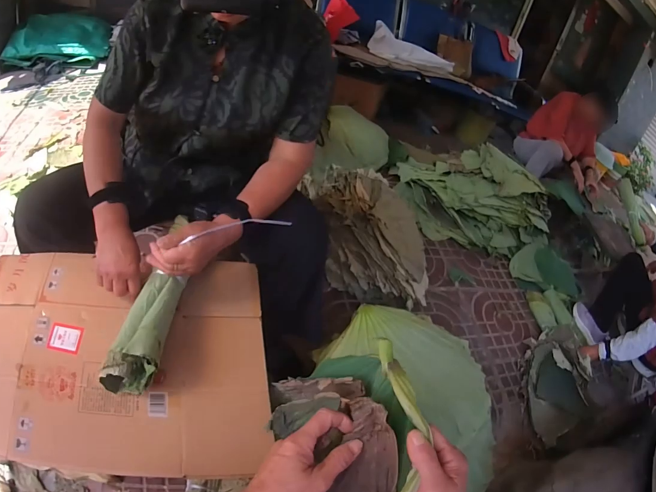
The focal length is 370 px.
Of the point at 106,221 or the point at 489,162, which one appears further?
the point at 489,162

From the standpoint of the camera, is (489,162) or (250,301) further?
(489,162)

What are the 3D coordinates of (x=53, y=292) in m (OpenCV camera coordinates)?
(-0.461, 0.070, 0.491)

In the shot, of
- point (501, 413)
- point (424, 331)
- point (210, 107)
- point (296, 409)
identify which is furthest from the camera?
point (501, 413)

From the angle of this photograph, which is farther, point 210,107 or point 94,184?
point 210,107

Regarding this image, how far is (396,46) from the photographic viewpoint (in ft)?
5.313

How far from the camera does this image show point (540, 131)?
1.492 meters

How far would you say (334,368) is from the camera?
414mm

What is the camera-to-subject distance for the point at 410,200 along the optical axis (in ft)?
4.715

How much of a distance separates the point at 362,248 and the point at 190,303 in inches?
23.02

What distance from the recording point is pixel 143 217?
2.102 feet

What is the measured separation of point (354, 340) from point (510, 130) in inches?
68.57

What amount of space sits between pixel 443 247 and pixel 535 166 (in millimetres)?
638

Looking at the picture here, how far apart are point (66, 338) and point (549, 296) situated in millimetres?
1406

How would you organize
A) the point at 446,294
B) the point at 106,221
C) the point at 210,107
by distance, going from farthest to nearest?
the point at 446,294, the point at 210,107, the point at 106,221

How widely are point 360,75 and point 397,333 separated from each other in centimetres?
133.3

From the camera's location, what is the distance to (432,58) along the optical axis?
154.7 cm

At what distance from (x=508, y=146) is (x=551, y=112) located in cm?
40.5

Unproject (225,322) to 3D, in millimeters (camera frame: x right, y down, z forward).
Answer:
(-162, 120, 556)

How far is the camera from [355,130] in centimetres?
149.9

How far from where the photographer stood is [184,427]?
436 mm

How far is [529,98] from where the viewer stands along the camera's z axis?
5.887ft

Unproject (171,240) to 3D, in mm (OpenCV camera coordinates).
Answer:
(-220, -10, 486)
